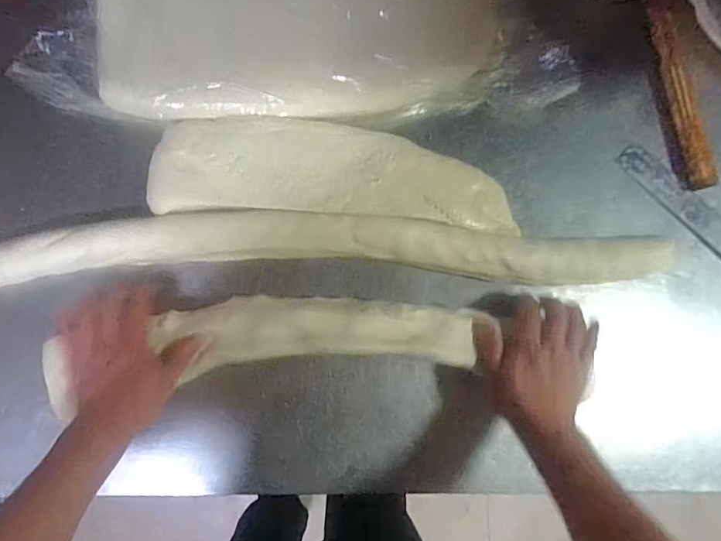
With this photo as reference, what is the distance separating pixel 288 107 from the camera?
1.939 ft

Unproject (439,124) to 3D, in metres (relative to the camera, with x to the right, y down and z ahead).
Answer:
(0.100, -0.194, 0.639)

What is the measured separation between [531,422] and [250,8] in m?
0.590

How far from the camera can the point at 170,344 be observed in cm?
51.2

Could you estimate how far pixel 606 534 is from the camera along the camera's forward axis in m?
0.418

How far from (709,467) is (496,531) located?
0.828 m

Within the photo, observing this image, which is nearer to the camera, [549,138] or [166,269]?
[166,269]

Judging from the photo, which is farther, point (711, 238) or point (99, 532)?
point (99, 532)

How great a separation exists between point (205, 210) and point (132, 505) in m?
1.140

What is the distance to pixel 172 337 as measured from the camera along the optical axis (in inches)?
20.36

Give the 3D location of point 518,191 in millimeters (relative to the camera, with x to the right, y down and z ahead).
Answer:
(205, -106, 652)

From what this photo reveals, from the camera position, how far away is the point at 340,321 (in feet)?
1.735

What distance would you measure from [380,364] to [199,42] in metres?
0.464

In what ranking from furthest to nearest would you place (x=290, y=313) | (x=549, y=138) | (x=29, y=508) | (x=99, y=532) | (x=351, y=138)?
1. (x=99, y=532)
2. (x=549, y=138)
3. (x=351, y=138)
4. (x=290, y=313)
5. (x=29, y=508)

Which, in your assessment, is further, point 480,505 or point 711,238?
point 480,505

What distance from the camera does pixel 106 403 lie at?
452 millimetres

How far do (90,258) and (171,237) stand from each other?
0.096 metres

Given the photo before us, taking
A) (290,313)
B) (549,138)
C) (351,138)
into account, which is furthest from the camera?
(549,138)

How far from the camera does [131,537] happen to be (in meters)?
1.260

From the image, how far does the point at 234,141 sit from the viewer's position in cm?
56.5

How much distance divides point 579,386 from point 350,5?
21.01 inches

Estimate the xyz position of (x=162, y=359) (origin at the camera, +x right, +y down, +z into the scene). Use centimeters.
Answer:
(-22.3, 9.9, 50.2)

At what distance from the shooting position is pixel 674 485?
23.91 inches
